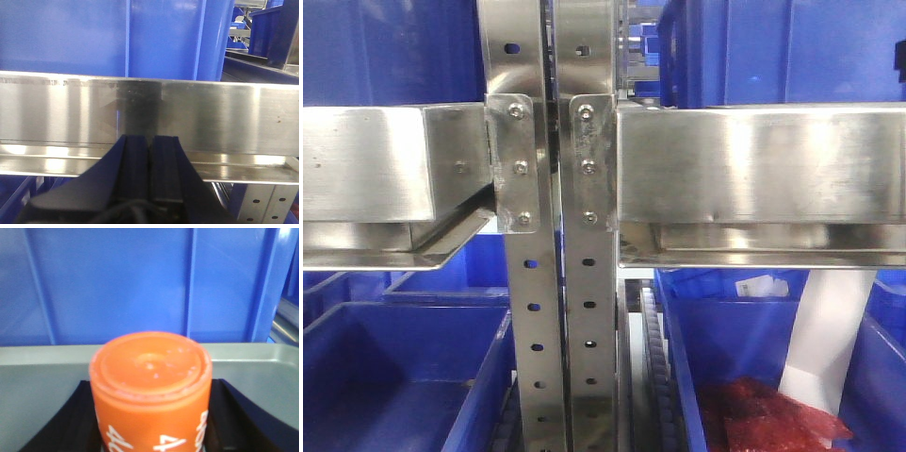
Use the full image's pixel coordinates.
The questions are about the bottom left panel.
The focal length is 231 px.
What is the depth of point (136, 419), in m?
0.065
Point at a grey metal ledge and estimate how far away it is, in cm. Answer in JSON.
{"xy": [37, 363], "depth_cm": 23.0}
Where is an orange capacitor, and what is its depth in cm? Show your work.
Location: (149, 368)
Edges: (92, 391), (209, 391)
Size in pixels = 209 − 92 = 117 px
Actual size ≈ 3.8 cm
Depth = focal length × actual size ÷ size in pixels = 231 × 3.8 ÷ 117 = 7.5 cm
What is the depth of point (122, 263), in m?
0.202
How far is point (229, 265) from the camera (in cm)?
20.7
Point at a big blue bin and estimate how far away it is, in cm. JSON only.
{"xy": [117, 284], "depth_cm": 21.1}
